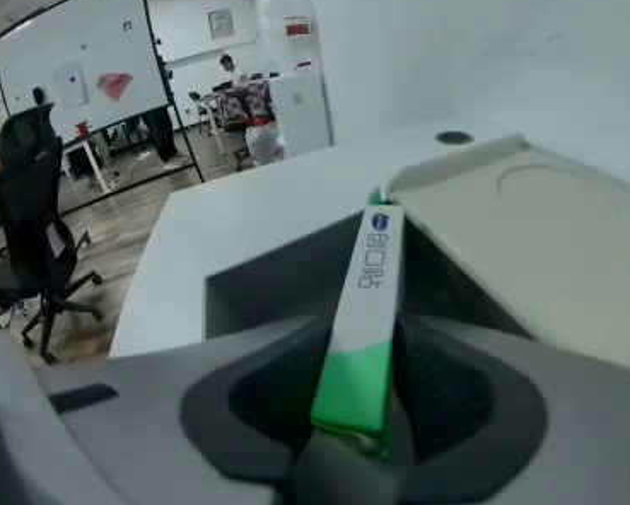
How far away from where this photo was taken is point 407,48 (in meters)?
0.478

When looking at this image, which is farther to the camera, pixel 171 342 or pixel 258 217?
pixel 258 217

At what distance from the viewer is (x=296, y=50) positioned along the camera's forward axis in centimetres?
107.6

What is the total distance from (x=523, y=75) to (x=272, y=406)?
0.481 m

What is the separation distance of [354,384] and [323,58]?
4.528 feet

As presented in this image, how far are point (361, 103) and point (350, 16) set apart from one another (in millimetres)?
328

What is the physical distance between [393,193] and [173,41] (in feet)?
16.891

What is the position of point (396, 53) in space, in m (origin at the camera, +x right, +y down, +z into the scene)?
(0.204, -0.523, 0.527)

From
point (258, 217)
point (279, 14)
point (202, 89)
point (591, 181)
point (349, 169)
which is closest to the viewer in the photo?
point (591, 181)

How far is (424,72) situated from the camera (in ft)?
1.519

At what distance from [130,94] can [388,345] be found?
1874 mm

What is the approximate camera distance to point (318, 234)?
13.4 cm

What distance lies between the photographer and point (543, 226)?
0.291ft

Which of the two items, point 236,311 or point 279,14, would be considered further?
point 279,14

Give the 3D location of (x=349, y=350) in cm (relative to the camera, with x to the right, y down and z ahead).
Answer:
(1.2, 3.7, 9.6)

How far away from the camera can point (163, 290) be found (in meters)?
0.227

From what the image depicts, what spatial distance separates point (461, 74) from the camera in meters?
0.365

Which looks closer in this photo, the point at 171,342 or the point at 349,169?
the point at 171,342

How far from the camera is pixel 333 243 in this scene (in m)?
0.139

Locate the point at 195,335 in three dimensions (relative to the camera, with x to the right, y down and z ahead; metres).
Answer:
(-0.084, 0.060, 0.183)

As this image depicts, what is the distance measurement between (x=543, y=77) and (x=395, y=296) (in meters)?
0.405

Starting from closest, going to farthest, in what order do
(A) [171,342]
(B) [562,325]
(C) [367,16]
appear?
(B) [562,325]
(A) [171,342]
(C) [367,16]

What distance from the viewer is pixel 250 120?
181.4cm
